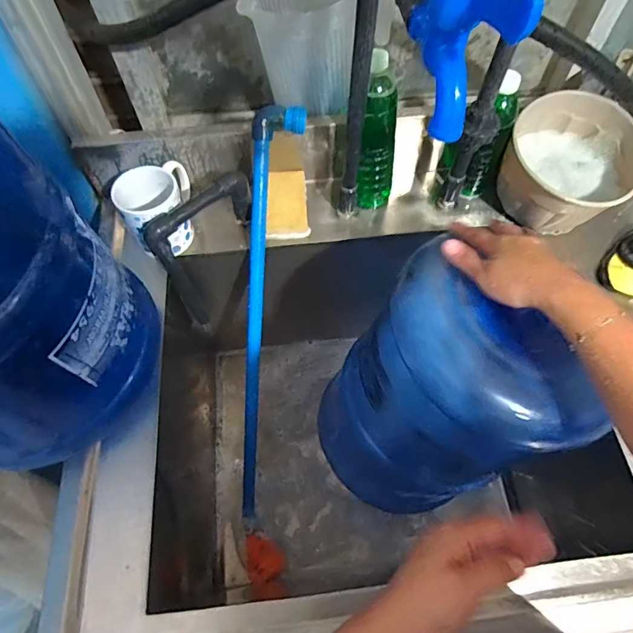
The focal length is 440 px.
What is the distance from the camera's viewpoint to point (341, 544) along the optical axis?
76.0 centimetres

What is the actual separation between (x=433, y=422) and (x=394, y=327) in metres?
0.104

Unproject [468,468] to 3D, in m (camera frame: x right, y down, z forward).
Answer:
(0.166, 0.165, 0.484)

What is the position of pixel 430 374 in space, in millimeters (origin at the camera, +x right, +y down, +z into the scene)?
(107, 54, 418)

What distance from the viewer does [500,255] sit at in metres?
0.408

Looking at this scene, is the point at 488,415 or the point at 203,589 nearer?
the point at 488,415

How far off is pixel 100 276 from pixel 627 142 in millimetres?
664

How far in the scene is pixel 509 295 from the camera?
39.1cm

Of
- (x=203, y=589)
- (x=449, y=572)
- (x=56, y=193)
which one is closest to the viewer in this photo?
(x=449, y=572)

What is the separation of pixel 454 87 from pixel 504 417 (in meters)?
0.278

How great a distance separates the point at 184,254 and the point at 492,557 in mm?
508

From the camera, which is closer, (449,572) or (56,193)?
(449,572)

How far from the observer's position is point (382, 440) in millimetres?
525

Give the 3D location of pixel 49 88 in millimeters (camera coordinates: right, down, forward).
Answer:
(-342, -292, 569)

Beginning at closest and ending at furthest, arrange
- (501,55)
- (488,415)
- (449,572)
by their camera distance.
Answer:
(449,572)
(488,415)
(501,55)

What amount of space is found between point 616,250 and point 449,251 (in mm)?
337

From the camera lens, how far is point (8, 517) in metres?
0.547

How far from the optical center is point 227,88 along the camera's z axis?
686mm

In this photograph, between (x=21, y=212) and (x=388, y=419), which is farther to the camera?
(x=388, y=419)

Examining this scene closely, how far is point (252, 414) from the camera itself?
2.263 feet

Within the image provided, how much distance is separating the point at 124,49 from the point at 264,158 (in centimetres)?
25.8

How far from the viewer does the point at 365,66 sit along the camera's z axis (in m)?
0.449

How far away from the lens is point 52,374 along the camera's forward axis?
1.250ft
